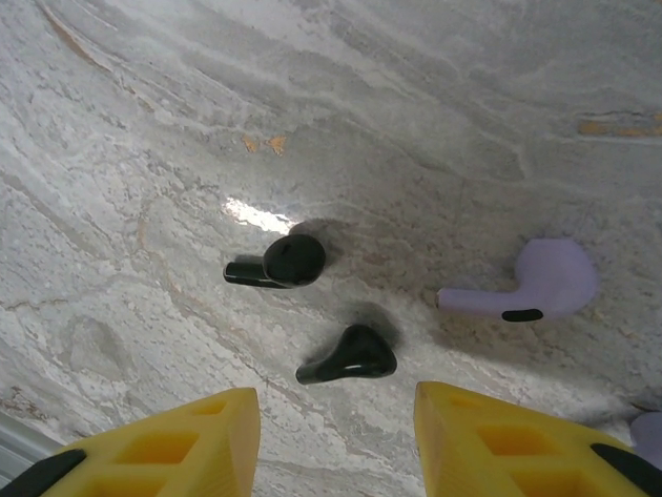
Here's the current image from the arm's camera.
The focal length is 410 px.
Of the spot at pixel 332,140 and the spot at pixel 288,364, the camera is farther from the spot at pixel 288,364.
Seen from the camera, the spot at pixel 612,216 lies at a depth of 3.3 inches.
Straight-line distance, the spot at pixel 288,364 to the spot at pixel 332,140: 2.8 inches.
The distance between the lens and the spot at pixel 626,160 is 3.1 inches.
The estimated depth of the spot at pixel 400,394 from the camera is 4.6 inches.
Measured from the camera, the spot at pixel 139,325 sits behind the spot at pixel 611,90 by 2.7 inches.
